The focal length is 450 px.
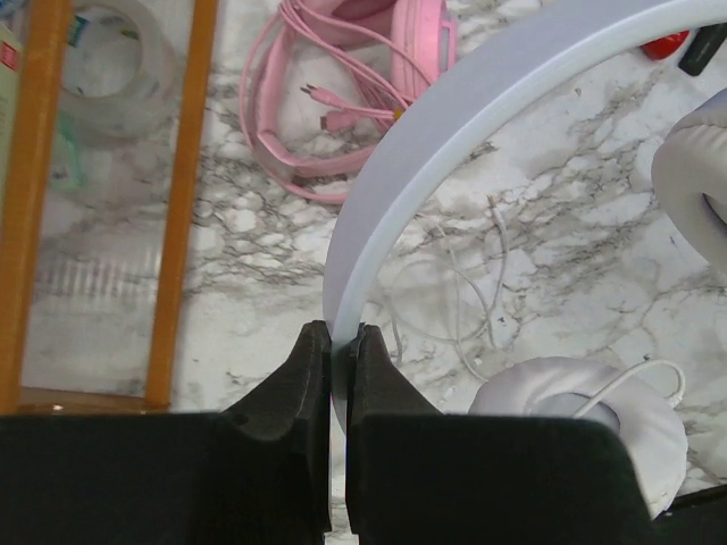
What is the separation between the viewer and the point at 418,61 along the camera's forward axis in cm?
34.3

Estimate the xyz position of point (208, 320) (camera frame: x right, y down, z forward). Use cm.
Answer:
(-15.0, 4.1, 42.1)

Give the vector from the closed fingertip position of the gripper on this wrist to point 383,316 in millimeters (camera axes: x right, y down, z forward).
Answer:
(22, 18, 280)

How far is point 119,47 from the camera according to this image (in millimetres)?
385

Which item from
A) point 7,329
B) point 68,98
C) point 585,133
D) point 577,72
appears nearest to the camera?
point 577,72

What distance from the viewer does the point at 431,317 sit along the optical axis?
431 mm

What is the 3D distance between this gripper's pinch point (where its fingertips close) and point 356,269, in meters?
0.04

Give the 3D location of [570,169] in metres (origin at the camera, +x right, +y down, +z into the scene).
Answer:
(0.204, -0.109, 0.444)

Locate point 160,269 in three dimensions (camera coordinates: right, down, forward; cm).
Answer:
(-18.6, -0.7, 39.8)

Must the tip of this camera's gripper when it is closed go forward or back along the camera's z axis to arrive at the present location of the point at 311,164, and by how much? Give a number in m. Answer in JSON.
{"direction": "forward", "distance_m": 0.229}

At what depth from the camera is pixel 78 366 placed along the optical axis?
409mm

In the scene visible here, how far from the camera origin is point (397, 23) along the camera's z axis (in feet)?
1.12

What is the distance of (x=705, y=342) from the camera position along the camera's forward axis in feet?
1.46

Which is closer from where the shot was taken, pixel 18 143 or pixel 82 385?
pixel 18 143

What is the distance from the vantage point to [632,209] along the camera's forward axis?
445 mm

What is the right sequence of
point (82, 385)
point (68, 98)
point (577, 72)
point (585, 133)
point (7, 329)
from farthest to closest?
1. point (585, 133)
2. point (82, 385)
3. point (68, 98)
4. point (7, 329)
5. point (577, 72)

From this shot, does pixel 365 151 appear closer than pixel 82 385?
Yes

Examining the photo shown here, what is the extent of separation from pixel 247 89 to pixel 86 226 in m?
0.20

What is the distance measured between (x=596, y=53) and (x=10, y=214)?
1.014ft

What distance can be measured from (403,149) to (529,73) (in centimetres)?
3.2

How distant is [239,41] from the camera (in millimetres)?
431

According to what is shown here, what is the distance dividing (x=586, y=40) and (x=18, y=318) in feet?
1.02

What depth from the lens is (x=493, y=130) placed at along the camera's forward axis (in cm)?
9.8

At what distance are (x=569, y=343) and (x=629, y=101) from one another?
10.01 inches

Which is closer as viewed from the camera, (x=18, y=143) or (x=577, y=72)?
(x=577, y=72)

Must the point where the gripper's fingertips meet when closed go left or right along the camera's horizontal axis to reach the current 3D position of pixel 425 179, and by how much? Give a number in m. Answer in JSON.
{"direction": "right", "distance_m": 0.020}

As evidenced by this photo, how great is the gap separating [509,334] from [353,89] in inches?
11.20
